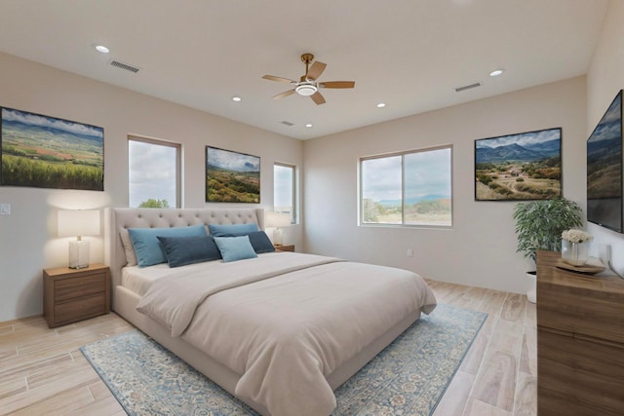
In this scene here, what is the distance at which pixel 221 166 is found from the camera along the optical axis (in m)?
4.71

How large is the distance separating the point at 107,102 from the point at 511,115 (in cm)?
532

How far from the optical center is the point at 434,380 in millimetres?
1950

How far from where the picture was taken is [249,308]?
1.78 meters

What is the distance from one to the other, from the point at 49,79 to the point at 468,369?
496cm

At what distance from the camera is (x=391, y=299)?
2.28 metres

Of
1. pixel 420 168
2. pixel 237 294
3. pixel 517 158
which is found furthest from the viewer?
pixel 420 168

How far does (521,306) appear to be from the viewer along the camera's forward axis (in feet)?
11.0

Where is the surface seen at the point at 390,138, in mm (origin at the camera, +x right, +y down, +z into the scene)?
(1417, -1250, 5000)

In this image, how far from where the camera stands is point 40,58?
292cm

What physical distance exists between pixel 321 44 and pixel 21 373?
142 inches

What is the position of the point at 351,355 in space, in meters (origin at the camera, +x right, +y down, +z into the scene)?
(0.25, 0.93, 1.74)

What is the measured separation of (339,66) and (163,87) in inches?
90.0

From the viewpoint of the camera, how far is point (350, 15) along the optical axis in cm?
227

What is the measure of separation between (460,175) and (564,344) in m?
3.23

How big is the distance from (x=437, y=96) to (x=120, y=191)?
4.50 meters

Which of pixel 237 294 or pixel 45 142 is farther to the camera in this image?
pixel 45 142

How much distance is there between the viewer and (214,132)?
4.63 meters

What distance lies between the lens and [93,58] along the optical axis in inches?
114

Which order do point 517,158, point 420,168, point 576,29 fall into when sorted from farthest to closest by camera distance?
point 420,168 > point 517,158 > point 576,29

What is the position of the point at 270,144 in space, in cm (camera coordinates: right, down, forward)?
(-83, -127, 556)

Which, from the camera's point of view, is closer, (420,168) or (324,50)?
(324,50)

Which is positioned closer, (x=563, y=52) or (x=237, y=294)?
(x=237, y=294)
